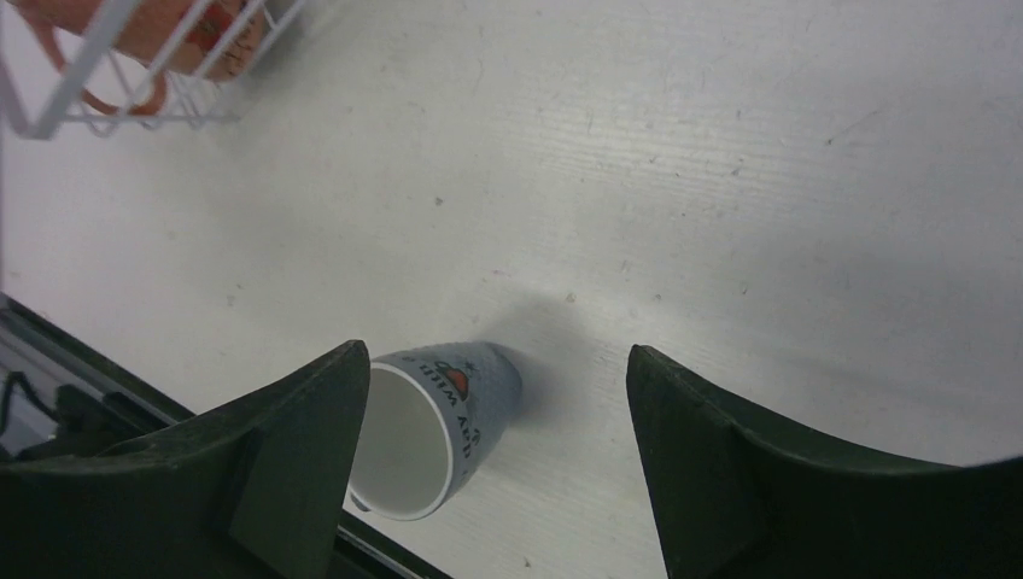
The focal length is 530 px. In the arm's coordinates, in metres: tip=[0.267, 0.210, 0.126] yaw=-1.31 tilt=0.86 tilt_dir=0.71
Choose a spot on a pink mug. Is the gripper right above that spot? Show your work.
Pink mug: pixel (144, 47)
Where the gripper would land: (613, 299)
Gap right in the picture ~ -0.241 m
Gap up in the picture ~ 0.134 m
Picture right, in the arm's axes = (cos(yaw), sin(yaw)) = (cos(-1.31), sin(-1.31)) = (0.258, -0.966)
Picture up, in the arm's axes = (-sin(yaw), cos(yaw)) = (0.966, 0.258)
Move = gap right * picture right + gap up * picture up = -0.241 * (0.258, -0.966) + 0.134 * (0.966, 0.258) = (0.067, 0.267) m
New position = tip + move = (0.267, 0.210) + (0.067, 0.267) = (0.334, 0.477) m
Distance to move = sqrt(0.067**2 + 0.267**2) = 0.275 m
Lined up (within 0.02 m)? 0.275 >= 0.02, so no
